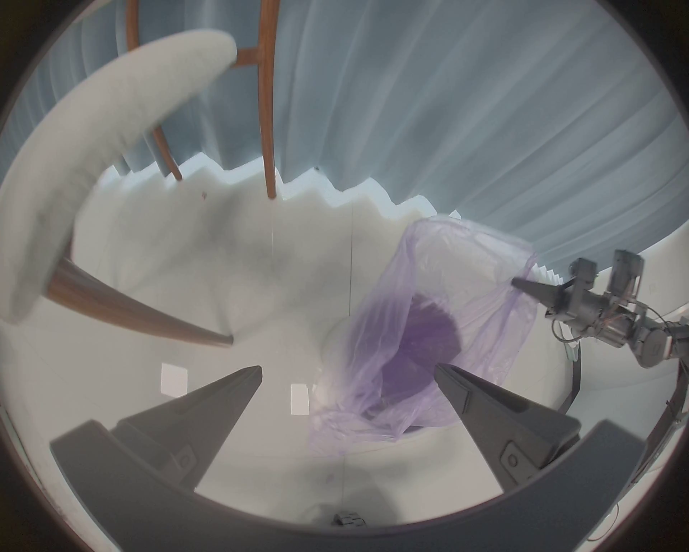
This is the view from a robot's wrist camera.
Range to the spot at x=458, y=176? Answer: Approximately 517 millimetres.
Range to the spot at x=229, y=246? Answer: Approximately 443 millimetres.
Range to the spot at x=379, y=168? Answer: Approximately 546 millimetres.
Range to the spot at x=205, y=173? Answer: Approximately 480 millimetres.
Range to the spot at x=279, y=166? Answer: Approximately 478 millimetres.
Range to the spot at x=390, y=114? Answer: Approximately 336 millimetres.
